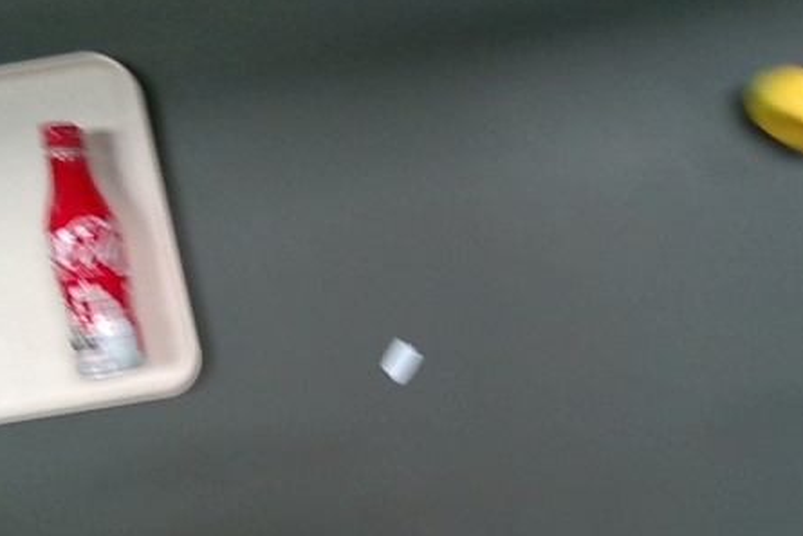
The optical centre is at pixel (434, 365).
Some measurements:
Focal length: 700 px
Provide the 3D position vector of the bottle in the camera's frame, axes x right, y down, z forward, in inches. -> (-10.2, -3.5, 20.4)
